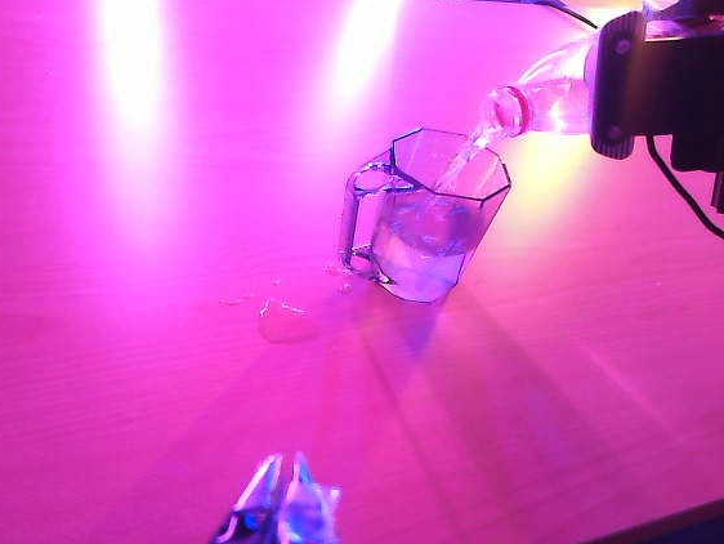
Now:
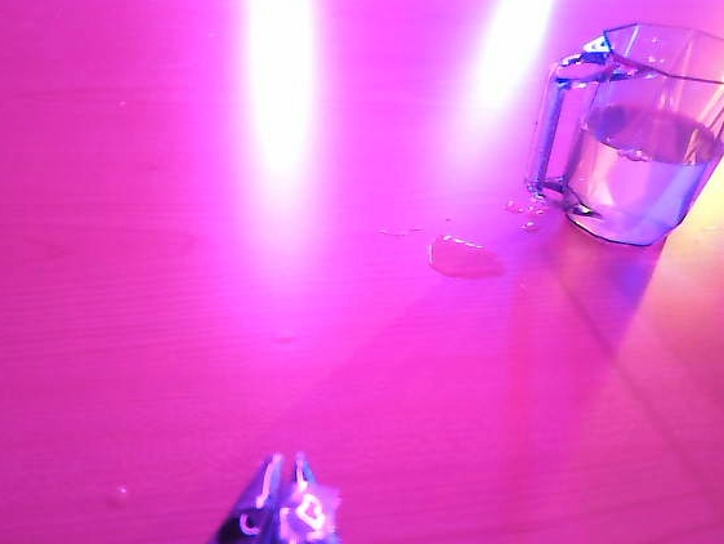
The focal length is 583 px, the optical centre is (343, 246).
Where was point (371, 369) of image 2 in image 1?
[204, 440]
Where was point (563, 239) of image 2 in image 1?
[370, 299]
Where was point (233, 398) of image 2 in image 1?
[82, 482]
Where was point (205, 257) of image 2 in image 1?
[52, 340]
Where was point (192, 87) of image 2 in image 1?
[34, 140]
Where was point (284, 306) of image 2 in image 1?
[128, 385]
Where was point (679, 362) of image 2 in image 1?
[443, 407]
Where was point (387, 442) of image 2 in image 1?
[214, 506]
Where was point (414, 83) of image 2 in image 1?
[255, 133]
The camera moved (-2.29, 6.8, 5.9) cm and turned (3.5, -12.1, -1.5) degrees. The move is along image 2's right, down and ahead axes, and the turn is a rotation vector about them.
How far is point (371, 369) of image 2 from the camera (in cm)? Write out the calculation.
In image 1: (204, 440)
Lens distortion: small
With the camera's turn undone = (204, 440) rotated by (-3.5, 12.1, 1.5) degrees = (323, 472)
Shift in y = 472 - 369 = 103 px
Pixels from centre = 472 - 246 = 226 px
Depth = (focal length * move down - pixels from centre * move ahead) / shift = (583 * 6.8 - 226 * 5.9) / 103 = (3964.4 - 1333.4) / 103 = 2631 / 103 = 25.5 cm
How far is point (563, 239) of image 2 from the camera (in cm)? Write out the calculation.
In image 1: (370, 299)
Lens distortion: small
With the camera's turn undone = (370, 299) rotated by (-3.5, 12.1, 1.5) degrees = (495, 340)
Shift in y = 340 - 239 = 101 px
Pixels from centre = 340 - 246 = 94 px
Depth = (focal length * move down - pixels from centre * move ahead) / shift = (583 * 6.8 - 94 * 5.9) / 101 = (3964.4 - 554.6) / 101 = 3409.8 / 101 = 33.8 cm
